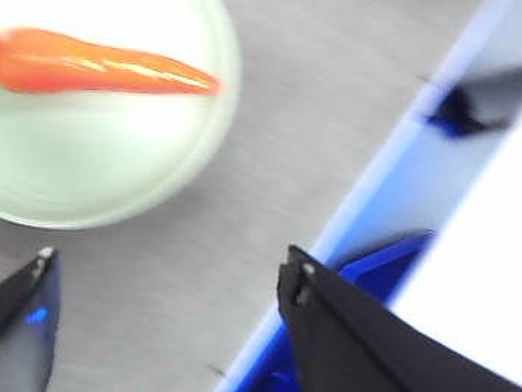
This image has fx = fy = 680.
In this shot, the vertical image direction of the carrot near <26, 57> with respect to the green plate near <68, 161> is up.
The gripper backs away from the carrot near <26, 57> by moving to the right.
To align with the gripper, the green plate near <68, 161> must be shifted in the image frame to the right.
